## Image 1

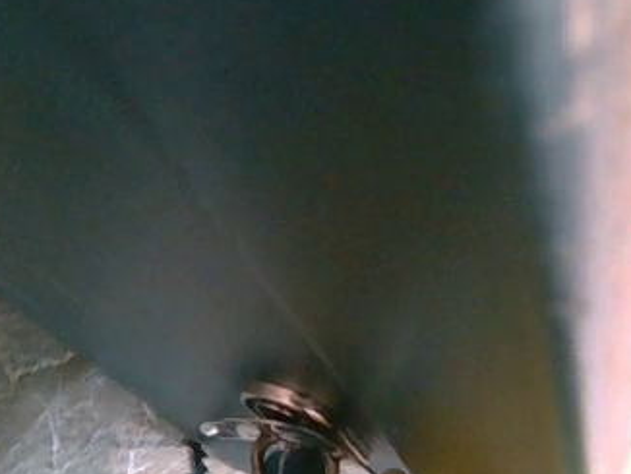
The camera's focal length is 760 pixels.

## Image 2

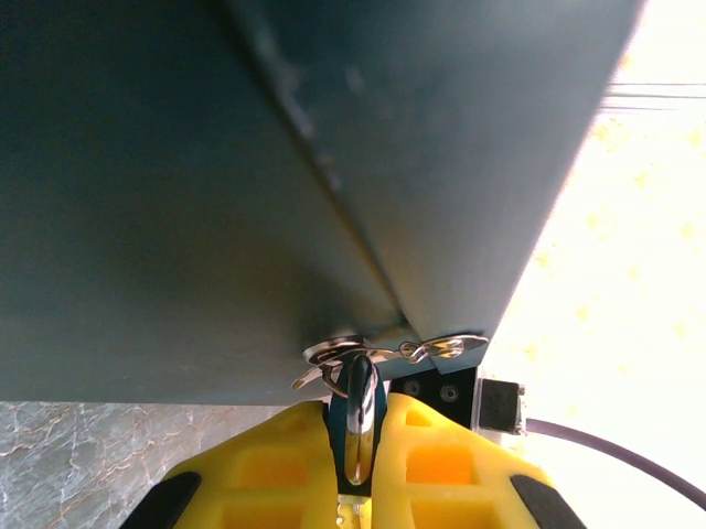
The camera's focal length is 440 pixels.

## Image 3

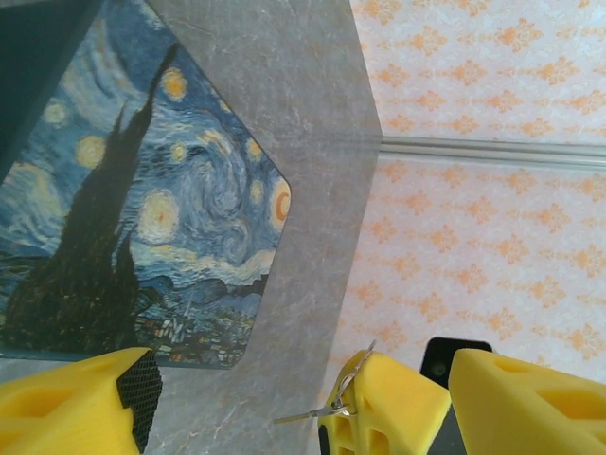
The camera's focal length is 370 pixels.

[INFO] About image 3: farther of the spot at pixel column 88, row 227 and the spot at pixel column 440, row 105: the spot at pixel column 440, row 105
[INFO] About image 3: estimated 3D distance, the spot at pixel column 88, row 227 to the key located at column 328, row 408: 11.4 centimeters
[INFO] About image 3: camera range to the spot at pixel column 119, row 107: 13.1 centimeters
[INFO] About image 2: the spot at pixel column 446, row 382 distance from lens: 20.5 centimeters
